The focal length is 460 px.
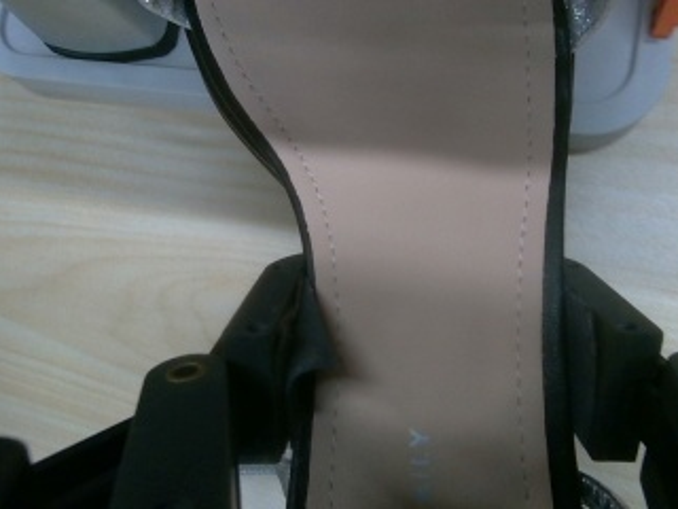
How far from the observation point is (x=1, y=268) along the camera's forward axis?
18.9cm

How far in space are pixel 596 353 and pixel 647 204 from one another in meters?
0.079

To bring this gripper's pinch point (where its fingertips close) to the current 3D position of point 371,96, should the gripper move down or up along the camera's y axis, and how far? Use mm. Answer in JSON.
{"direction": "up", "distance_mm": 35}

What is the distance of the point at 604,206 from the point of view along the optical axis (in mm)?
129

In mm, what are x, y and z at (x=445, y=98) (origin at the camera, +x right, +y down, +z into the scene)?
(19, -28, 80)

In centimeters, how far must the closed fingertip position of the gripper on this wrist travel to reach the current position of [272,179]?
7.2

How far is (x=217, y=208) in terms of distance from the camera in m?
0.165

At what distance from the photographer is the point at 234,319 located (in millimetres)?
77

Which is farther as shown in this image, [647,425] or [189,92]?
[189,92]

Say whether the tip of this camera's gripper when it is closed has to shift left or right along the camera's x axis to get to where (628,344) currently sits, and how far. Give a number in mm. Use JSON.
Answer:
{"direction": "right", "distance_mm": 25}

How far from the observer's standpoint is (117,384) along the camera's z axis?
0.170 m

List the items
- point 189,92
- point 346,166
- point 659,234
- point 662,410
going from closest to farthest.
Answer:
point 662,410 < point 346,166 < point 659,234 < point 189,92

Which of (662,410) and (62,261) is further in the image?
(62,261)

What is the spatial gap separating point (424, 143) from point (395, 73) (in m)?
0.014

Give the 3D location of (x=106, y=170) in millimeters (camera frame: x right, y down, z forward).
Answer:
(-86, -31, 179)

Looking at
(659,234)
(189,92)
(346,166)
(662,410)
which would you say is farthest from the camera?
(189,92)

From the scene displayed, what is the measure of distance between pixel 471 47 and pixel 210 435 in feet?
0.241

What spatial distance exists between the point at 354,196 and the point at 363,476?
0.159 ft

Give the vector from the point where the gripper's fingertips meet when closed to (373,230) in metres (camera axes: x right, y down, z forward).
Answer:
(-0.012, -0.011, -0.029)

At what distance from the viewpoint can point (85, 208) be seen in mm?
180

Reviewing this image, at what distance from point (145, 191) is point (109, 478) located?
0.127 m

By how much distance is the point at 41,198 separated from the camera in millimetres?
186

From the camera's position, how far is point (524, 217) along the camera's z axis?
3.07 inches

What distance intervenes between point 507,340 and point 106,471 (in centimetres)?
6.4

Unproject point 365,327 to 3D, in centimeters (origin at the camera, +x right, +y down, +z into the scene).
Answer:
(0.5, 1.3, 8.1)

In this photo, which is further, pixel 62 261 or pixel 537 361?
pixel 62 261

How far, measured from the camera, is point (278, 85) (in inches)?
3.33
